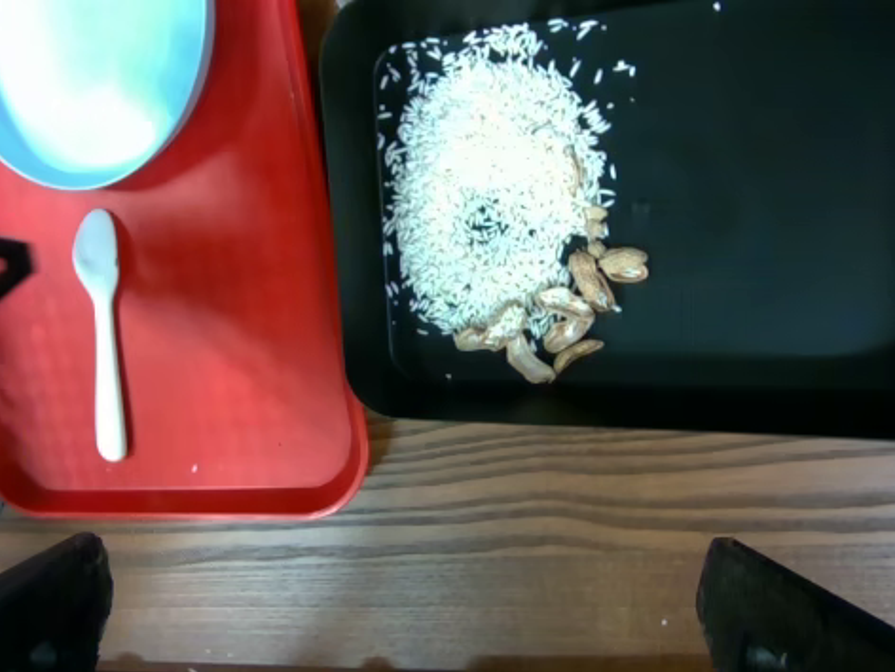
**How far is the white spoon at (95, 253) from where the picture was taken? (Unit: centimeters) Roughly is fine.**
Around 37cm.

**Can you see if the white spoon is left of the fingertips? Yes or no?**
Yes.

